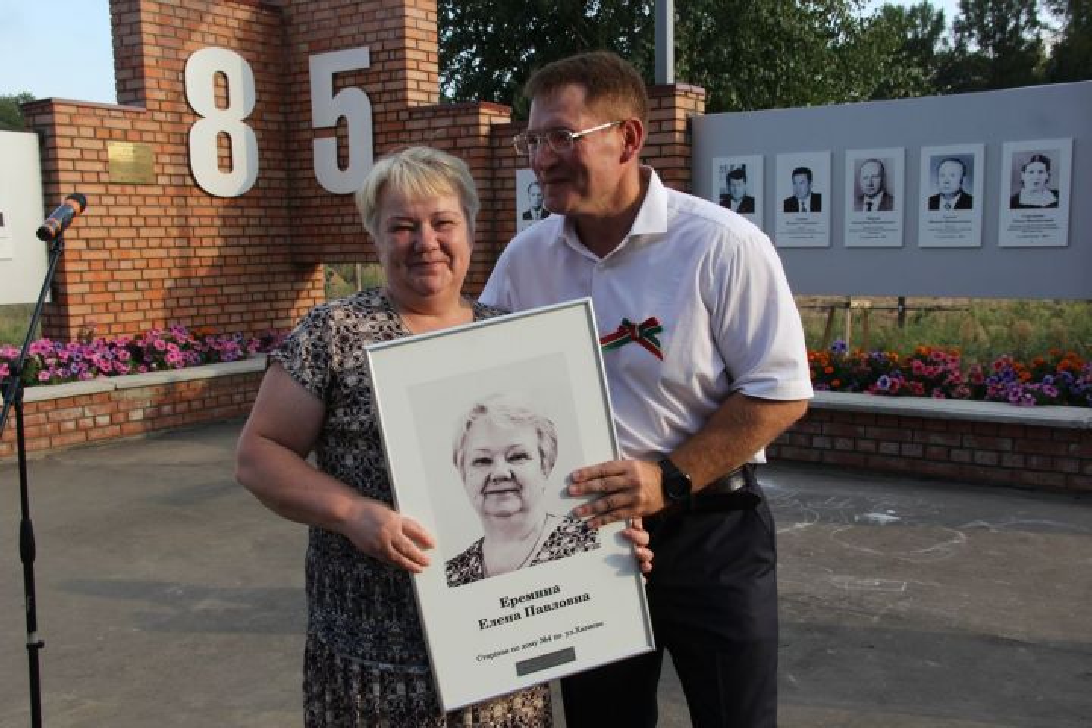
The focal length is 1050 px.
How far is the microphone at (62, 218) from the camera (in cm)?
368.0
